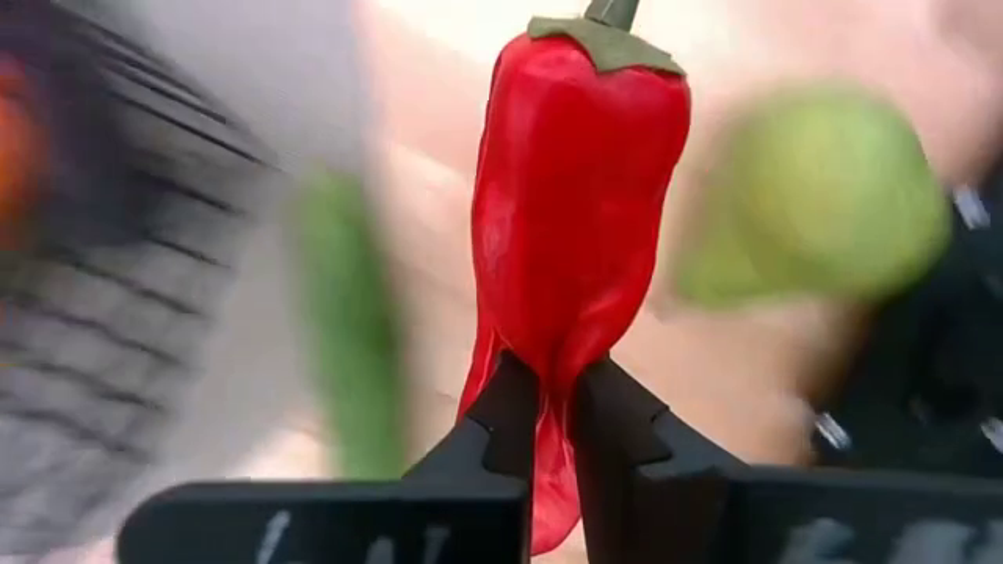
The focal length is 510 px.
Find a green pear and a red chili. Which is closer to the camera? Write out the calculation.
Green pear: pixel (815, 198), depth ≈ 16.1 cm
Red chili: pixel (580, 204), depth ≈ 8.4 cm
Depths: 8.4 < 16.1
Closer to the camera: red chili
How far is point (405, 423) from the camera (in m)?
0.244
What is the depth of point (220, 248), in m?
0.229
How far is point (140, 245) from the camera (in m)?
0.228
